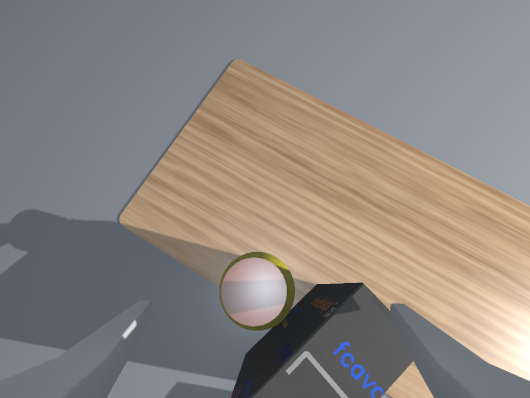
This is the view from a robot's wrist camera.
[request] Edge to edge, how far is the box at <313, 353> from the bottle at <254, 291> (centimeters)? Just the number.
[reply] 0.7
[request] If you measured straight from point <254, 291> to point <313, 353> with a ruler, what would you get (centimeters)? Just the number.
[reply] 3.6
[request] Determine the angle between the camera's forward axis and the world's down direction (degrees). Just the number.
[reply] 15
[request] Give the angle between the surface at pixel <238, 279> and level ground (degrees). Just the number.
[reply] 0
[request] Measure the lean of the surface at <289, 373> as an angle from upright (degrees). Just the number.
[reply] 90
